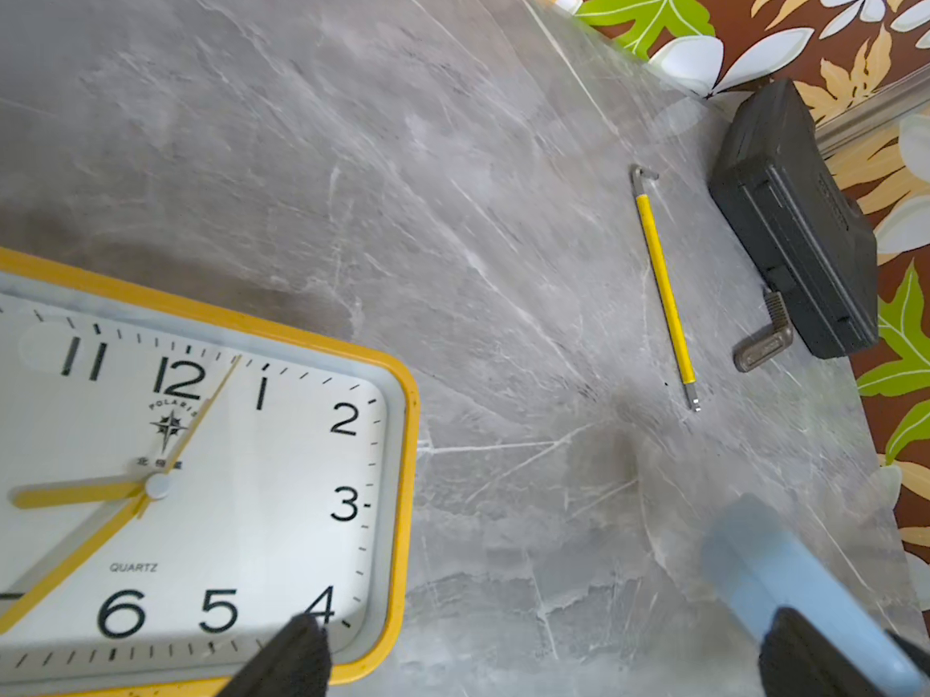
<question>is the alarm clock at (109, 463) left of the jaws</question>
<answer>yes</answer>
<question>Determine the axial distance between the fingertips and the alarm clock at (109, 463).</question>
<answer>5.2 centimeters</answer>
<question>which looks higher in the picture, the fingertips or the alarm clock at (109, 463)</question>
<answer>the alarm clock at (109, 463)</answer>
